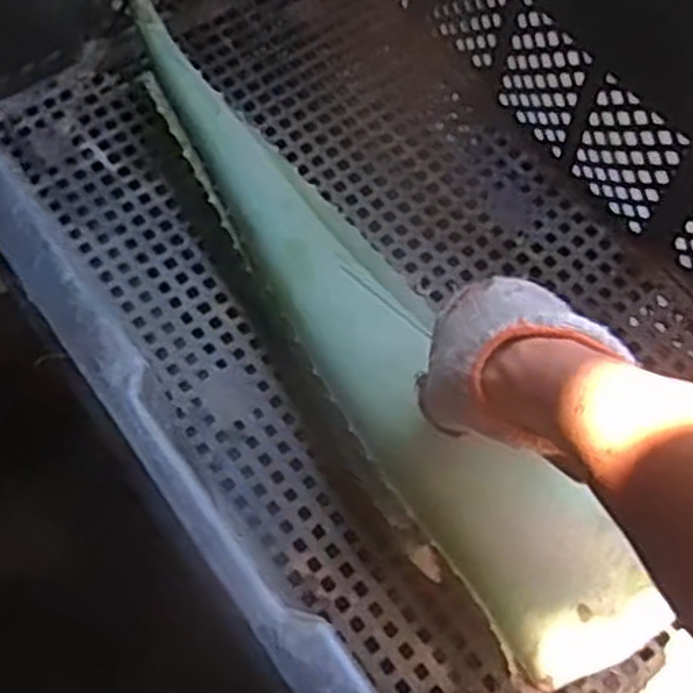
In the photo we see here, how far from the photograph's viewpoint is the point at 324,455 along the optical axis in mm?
581

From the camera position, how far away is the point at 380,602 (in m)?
0.54

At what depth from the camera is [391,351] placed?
0.55 m

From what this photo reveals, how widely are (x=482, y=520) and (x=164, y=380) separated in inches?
9.00

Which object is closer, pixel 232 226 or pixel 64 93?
pixel 232 226

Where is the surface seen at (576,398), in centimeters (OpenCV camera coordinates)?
(8.3, 1.9, 32.6)

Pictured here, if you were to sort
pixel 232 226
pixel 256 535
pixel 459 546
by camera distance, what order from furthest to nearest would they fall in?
1. pixel 232 226
2. pixel 256 535
3. pixel 459 546

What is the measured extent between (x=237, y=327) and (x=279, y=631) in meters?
0.37

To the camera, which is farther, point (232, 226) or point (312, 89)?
point (312, 89)

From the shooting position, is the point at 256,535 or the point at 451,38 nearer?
the point at 256,535

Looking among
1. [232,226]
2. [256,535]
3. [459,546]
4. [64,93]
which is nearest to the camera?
[459,546]

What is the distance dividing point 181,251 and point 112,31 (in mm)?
200

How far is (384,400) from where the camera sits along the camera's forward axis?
53.8 cm

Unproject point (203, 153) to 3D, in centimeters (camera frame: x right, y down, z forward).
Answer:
(-9.9, -13.5, 63.4)

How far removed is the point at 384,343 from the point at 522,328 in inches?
7.22

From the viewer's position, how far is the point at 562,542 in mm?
475

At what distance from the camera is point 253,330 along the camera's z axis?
2.052ft

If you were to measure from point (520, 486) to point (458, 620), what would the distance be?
0.341 feet

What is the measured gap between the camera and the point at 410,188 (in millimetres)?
675

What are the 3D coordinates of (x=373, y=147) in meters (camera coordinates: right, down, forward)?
(0.021, -0.153, 0.696)

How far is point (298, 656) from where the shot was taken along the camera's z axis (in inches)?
10.52

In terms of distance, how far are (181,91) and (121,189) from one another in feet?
0.28

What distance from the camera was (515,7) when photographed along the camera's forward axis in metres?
0.62
